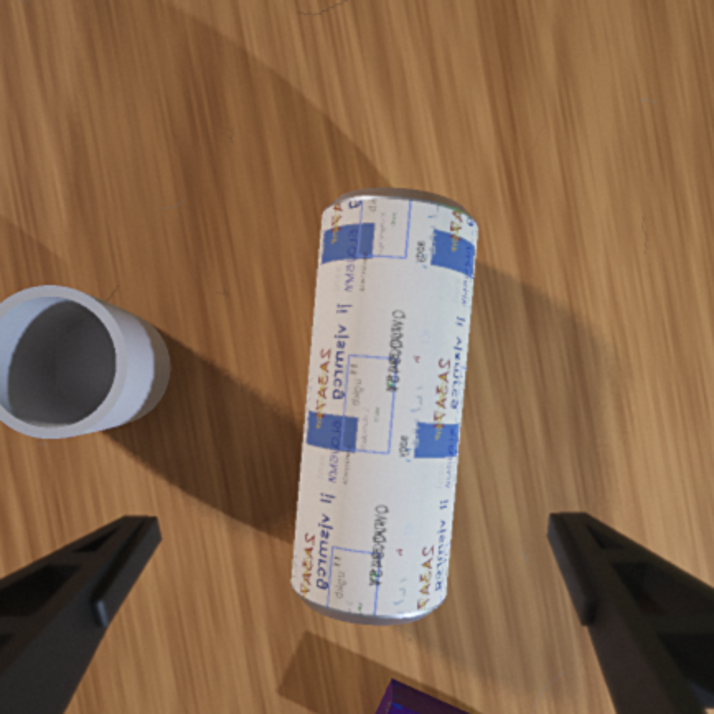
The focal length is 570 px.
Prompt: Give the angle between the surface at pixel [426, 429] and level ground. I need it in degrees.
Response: about 30 deg

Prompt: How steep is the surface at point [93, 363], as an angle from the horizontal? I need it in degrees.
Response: about 0 deg

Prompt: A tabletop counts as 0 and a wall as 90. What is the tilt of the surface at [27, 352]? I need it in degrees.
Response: about 87 deg

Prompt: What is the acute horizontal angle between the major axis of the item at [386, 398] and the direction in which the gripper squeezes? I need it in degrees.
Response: about 84 deg

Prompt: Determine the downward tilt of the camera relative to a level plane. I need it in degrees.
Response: about 86 deg

